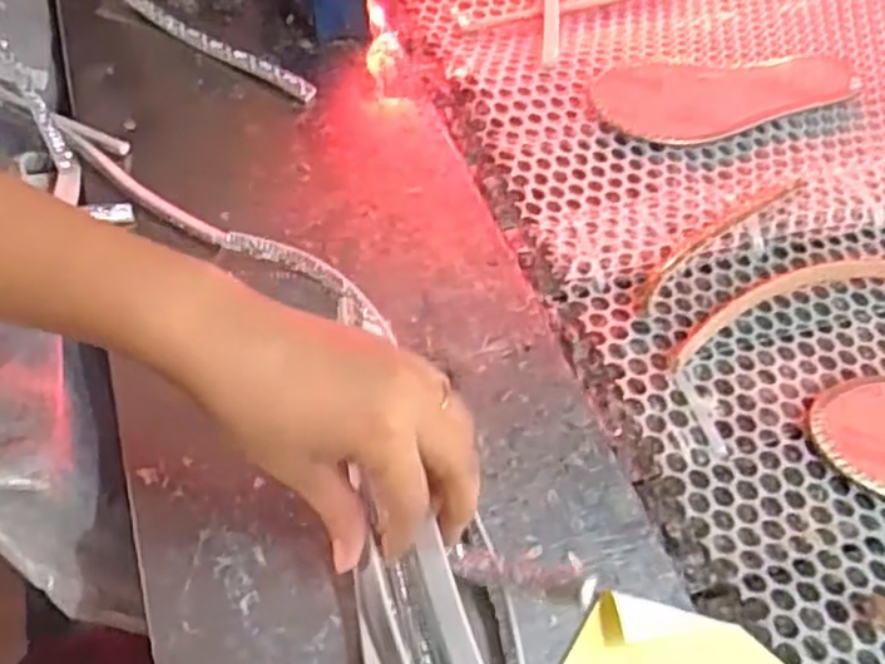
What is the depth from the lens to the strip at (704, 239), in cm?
55.8
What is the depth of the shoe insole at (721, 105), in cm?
64.3
